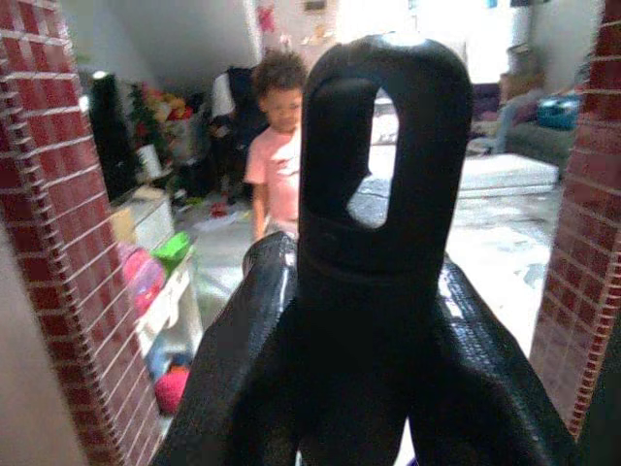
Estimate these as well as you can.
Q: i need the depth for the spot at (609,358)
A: Looks like 67.1 cm.
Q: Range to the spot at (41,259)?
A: It's roughly 58.2 cm from the lens.
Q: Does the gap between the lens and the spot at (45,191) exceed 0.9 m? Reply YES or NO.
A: NO
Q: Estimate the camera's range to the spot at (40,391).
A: I'd estimate 68.6 cm.
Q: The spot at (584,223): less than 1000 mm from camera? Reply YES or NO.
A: YES
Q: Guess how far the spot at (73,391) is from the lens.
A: That's 68.8 cm.
